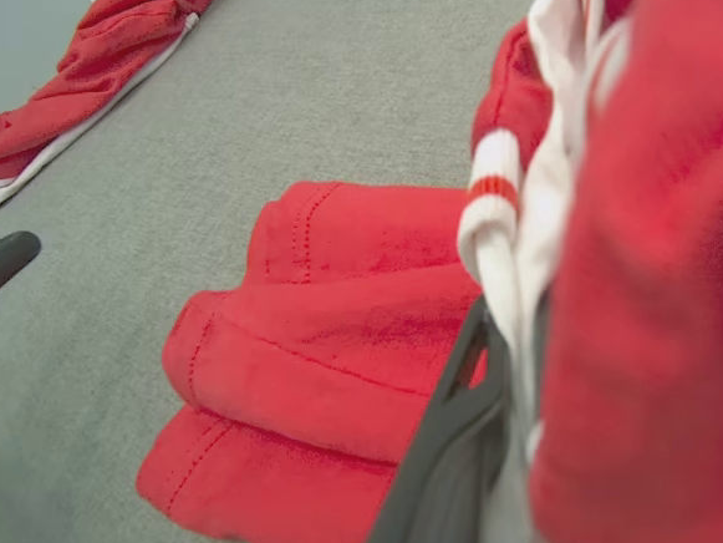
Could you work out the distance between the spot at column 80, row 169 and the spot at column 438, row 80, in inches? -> Straight line: 10 inches.
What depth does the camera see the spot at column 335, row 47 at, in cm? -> Close to 31 centimetres.
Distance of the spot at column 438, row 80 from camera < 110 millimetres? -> No.
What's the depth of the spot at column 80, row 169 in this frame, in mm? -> The depth is 403 millimetres.
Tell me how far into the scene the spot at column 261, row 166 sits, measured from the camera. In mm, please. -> I'd say 286 millimetres.
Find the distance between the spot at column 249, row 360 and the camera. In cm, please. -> The camera is 19 centimetres from the spot at column 249, row 360.
